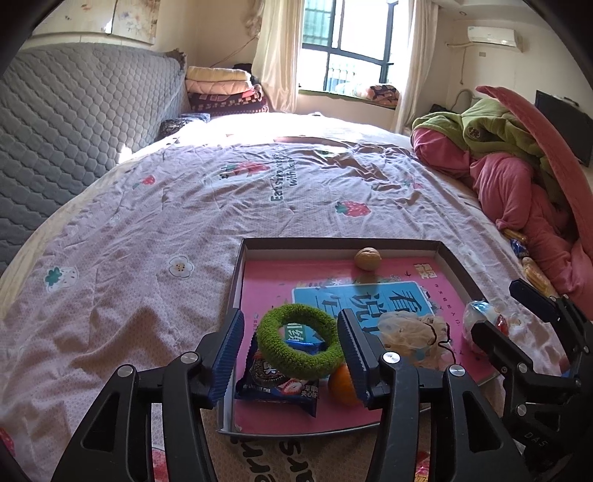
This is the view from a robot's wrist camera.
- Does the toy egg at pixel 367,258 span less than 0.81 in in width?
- No.
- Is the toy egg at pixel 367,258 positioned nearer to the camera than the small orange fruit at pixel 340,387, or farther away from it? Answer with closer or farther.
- Farther.
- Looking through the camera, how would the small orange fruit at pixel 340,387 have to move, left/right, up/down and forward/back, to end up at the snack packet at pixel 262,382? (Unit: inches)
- 2.4 in left, 0.2 in up, 0.1 in forward.
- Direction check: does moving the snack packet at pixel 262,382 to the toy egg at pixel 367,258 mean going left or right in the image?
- Right.
